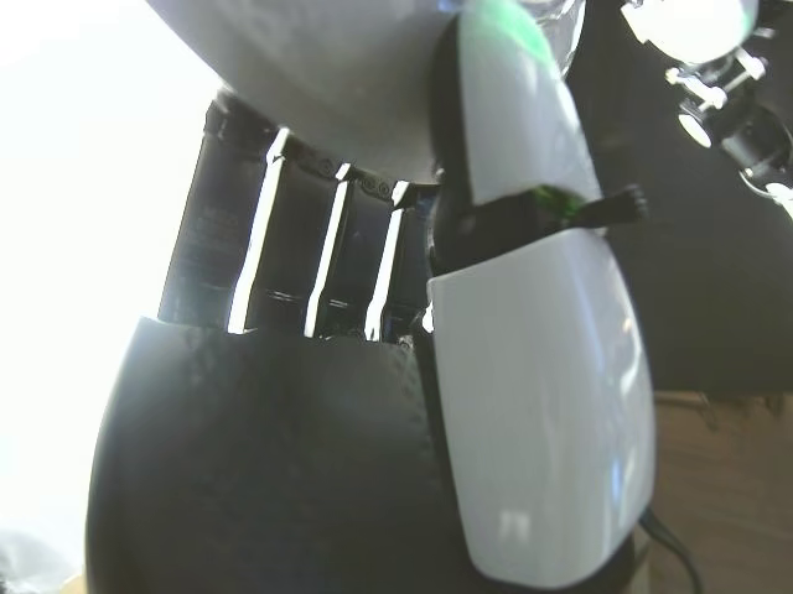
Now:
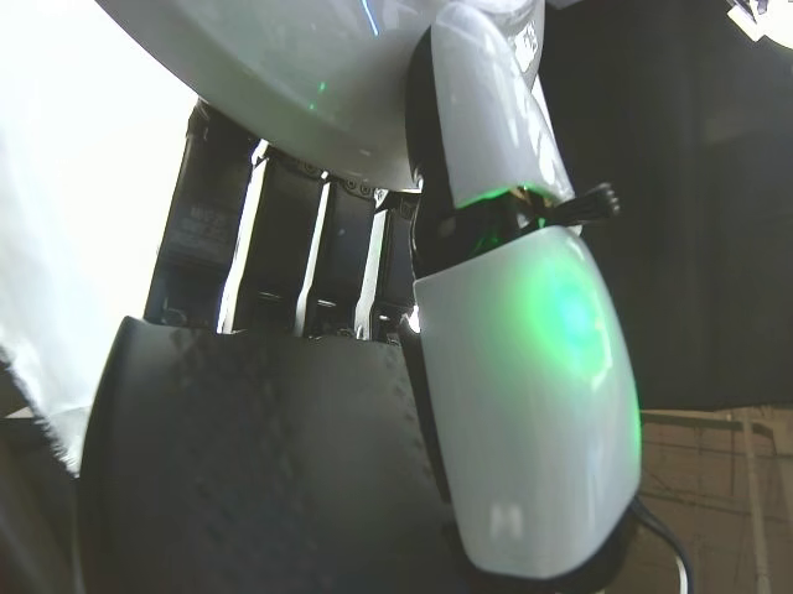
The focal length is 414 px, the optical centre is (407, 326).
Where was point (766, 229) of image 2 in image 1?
[637, 234]
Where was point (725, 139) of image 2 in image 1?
[617, 145]
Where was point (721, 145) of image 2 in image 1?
[613, 150]
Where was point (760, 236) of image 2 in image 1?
[631, 240]
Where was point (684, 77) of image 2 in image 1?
[592, 79]
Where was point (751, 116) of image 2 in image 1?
[641, 129]
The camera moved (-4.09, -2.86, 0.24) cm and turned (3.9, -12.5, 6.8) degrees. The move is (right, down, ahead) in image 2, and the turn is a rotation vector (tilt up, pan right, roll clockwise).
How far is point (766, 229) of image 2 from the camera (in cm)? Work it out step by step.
Same point in image 1: (637, 234)
Lens distortion: too large to triangulate
Estimated depth ≈ 87.1 cm
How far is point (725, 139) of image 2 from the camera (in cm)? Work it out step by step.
Same point in image 1: (617, 145)
Lens distortion: too large to triangulate
Estimated depth ≈ 85.4 cm
